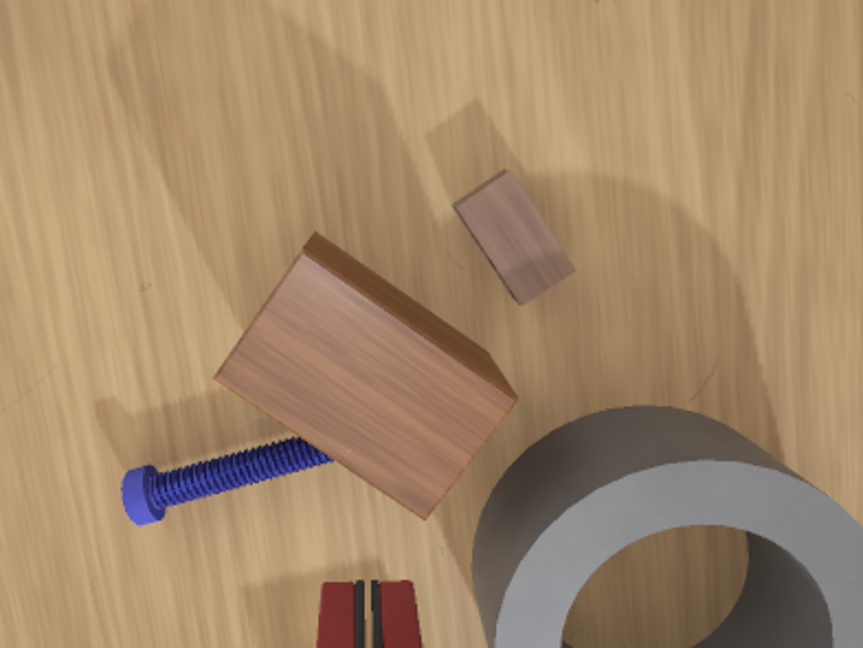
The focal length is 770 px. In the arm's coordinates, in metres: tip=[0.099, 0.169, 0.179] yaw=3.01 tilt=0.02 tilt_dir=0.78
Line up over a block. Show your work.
Block: pixel (370, 376)
Spot straight below the gripper: (366, 407)
Offset right in the picture ≈ 0.001 m
Offset up in the picture ≈ 0.008 m
Picture right, in the arm's axes = (cos(yaw), sin(yaw)) = (cos(3.01), sin(3.01)) = (-0.991, 0.131)
Picture up, in the arm's axes = (-sin(yaw), cos(yaw)) = (-0.131, -0.991)
Move = offset right × picture right + offset up × picture up = 0.001 × (-0.991, 0.131) + 0.008 × (-0.131, -0.991) = (-0.002, -0.008) m
New position = tip + move = (0.099, 0.169) + (-0.002, -0.008) = (0.097, 0.161) m
Length of the move = √((-0.002)² + (-0.008)²) = 0.008 m
Lined up before moving (within 0.02 m)? 0.008 < 0.02, so yes
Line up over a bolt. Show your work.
Bolt: pixel (211, 477)
Spot straight below the gripper: (366, 407)
Offset right in the picture ≈ -0.051 m
Offset up in the picture ≈ -0.036 m
Picture right, in the arm's axes = (cos(yaw), sin(yaw)) = (cos(3.01), sin(3.01)) = (-0.991, 0.131)
Picture up, in the arm's axes = (-sin(yaw), cos(yaw)) = (-0.131, -0.991)
Move = offset right × picture right + offset up × picture up = -0.051 × (-0.991, 0.131) + (-0.036) × (-0.131, -0.991) = (0.055, 0.029) m
New position = tip + move = (0.099, 0.169) + (0.055, 0.029) = (0.154, 0.198) m
Length of the move = √(0.055² + 0.029²) = 0.062 m
Lined up before moving (within 0.02 m)? 0.062 ≥ 0.02, so no
